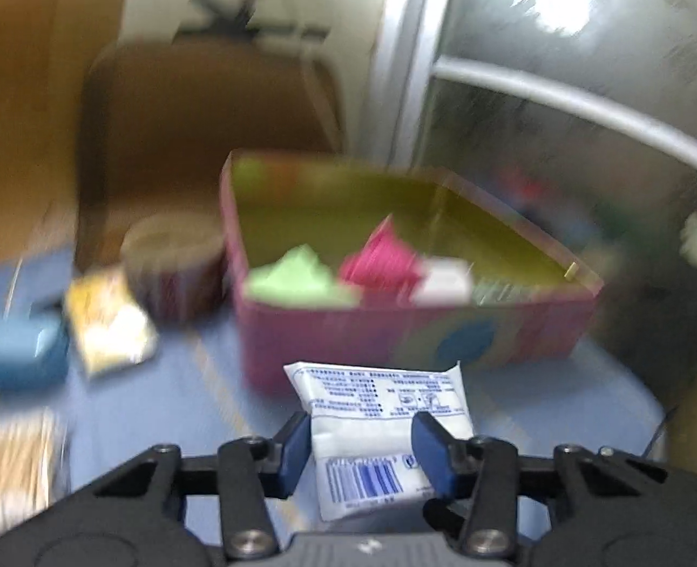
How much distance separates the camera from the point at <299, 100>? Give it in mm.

About 511 mm.

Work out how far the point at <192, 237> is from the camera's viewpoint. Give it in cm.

The point at <192, 237> sits about 30.5 cm away.

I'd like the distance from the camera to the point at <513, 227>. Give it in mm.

Maybe 428 mm.

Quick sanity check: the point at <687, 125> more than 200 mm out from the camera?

yes

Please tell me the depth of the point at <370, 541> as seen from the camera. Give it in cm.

Looks like 5.7 cm.

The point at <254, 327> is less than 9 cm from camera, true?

no

